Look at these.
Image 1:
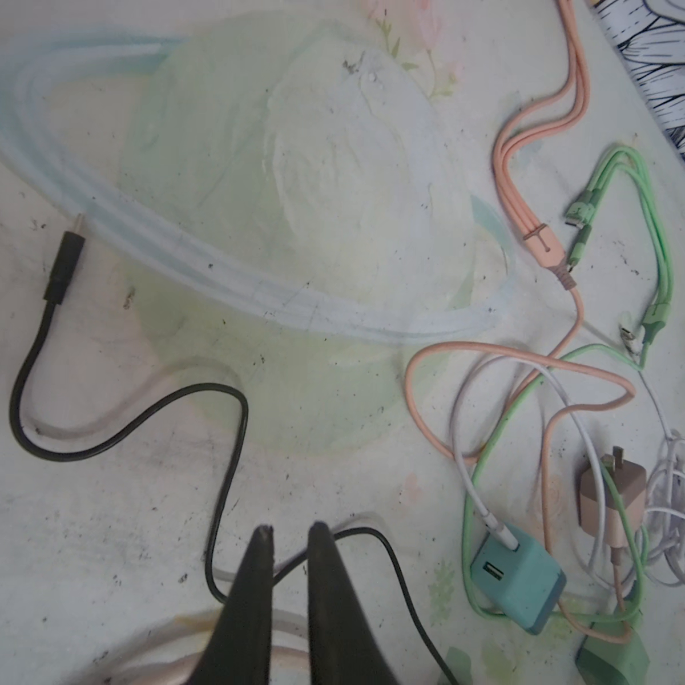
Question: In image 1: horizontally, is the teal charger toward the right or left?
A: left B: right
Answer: B

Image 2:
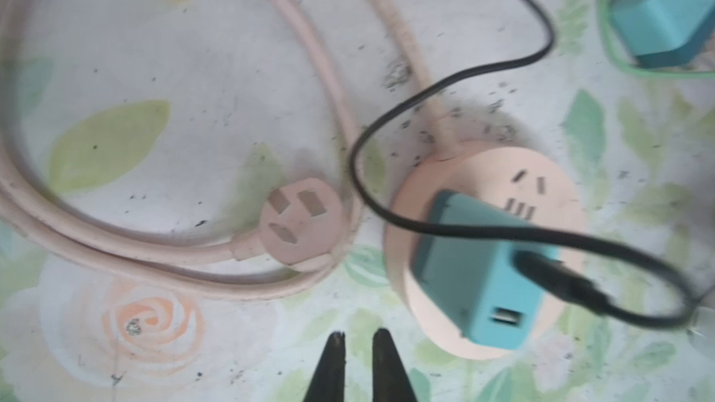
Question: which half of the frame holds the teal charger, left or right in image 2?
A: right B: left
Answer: A

